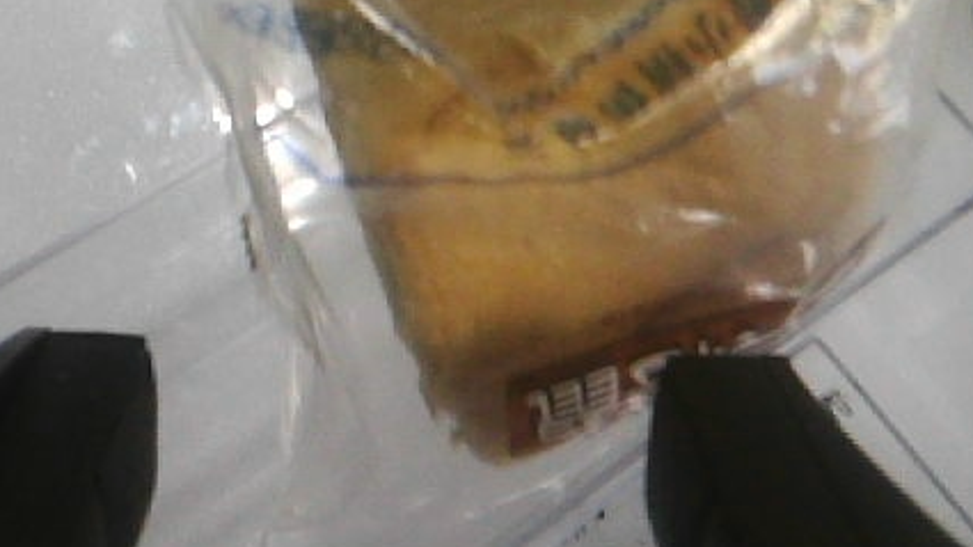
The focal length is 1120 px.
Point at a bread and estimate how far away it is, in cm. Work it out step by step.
Pixel: (594, 191)
Edge pixels: (365, 227), (835, 66)
Apparent span = √((835 − 365)² + (227 − 66)²) = 497 px
True span ≈ 7.1 cm
Depth = focal length × true span / apparent span = 1120 × 7.1 / 497 = 16.0 cm
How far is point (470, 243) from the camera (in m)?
0.147
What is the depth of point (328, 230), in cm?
17.9
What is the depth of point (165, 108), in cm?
32.9
